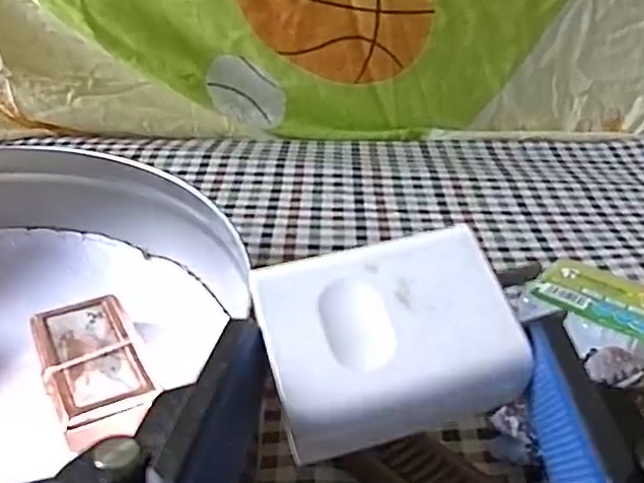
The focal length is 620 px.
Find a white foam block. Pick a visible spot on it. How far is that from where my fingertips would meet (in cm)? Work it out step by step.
Where the fingertips would meet: at (391, 336), depth ≈ 13.1 cm
White foam block: at (390, 340), depth ≈ 10.9 cm
Forward = object depth − fingertip depth = 10.9 − 13.1 = -2.2 cm
Right of the fingertips ≈ 0.0 cm
Down from the fingertips ≈ -0.5 cm
Distance = √(forward² + right² + down²) = √((-2.2)² + 0.0² + (-0.5)²) = 2.3 cm
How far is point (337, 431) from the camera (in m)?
0.100
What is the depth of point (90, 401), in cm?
19.1
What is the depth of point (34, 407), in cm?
20.1
